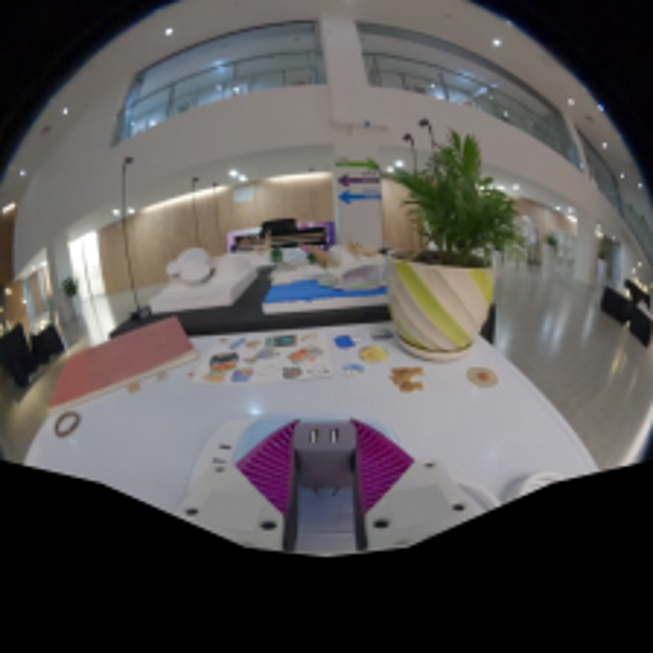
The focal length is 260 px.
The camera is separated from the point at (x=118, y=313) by 368 centimetres.
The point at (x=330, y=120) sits 268 centimetres from the camera.
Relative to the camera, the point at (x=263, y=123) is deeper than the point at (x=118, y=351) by 220 centimetres.
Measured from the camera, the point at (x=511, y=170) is 291 centimetres away.
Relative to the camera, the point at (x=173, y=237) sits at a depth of 502 centimetres.
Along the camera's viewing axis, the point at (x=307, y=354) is 42 centimetres out.
